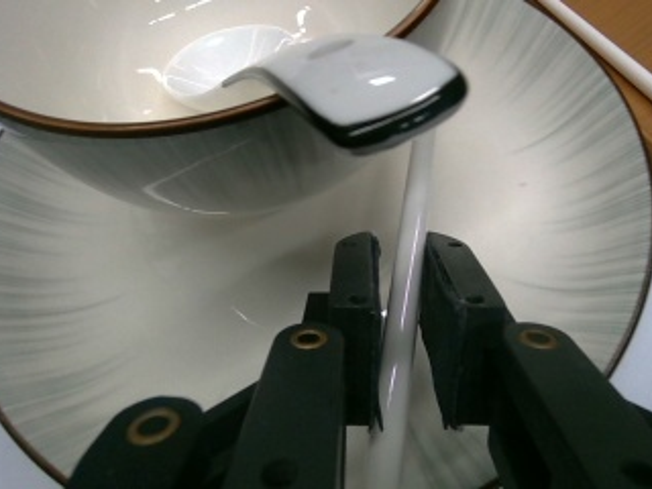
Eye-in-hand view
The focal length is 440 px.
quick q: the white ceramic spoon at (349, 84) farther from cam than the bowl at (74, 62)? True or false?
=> False
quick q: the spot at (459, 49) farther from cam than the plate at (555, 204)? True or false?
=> True
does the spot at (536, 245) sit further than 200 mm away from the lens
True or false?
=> False
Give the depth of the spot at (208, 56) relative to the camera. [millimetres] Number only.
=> 139
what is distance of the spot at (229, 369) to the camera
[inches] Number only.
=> 4.7
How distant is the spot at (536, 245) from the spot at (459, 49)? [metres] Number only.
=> 0.076
